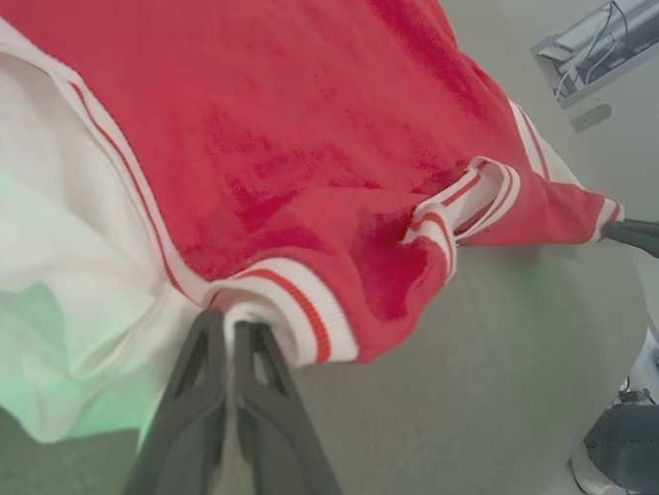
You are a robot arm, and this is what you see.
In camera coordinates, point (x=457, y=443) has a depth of 9in.
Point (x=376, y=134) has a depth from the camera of 9in.
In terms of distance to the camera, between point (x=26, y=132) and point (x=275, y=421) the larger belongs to point (x=26, y=132).
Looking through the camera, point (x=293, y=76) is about 8in away.
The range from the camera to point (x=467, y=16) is 16in.
